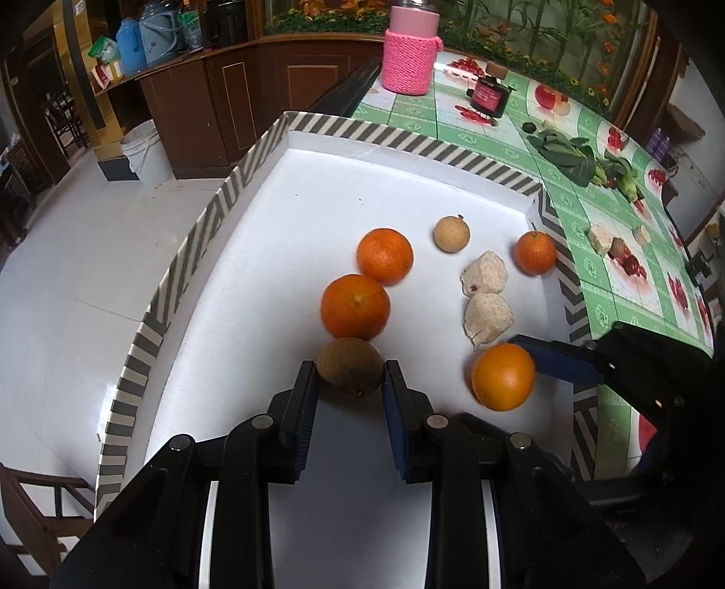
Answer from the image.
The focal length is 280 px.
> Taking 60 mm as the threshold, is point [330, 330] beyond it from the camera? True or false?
true
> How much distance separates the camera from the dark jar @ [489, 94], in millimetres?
~302 mm
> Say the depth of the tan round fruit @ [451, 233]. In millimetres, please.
~161 mm
